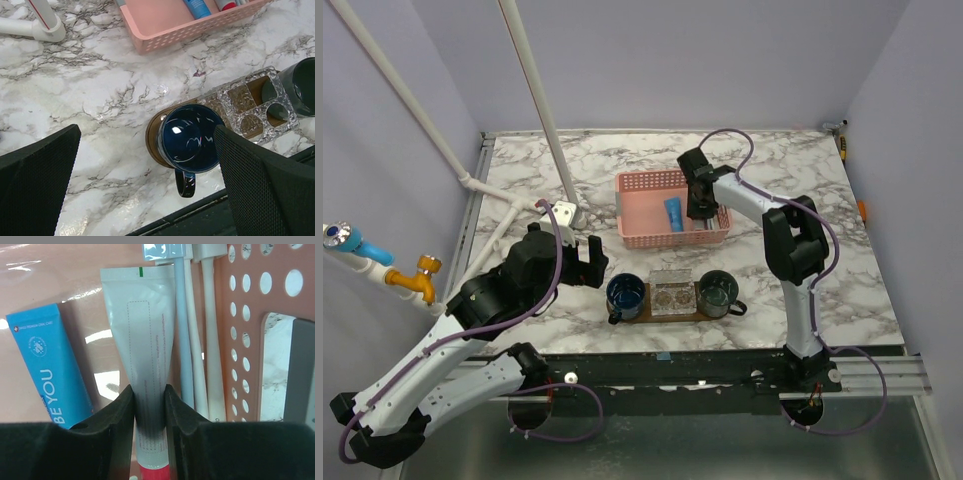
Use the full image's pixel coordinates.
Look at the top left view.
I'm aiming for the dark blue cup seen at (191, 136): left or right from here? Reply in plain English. Right, I think.
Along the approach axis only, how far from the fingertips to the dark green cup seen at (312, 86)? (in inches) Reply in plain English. Something like 7.3 inches.
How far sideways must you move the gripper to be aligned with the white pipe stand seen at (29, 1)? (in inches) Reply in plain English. Should be 6.0 inches left.
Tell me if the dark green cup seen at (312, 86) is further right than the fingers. Yes
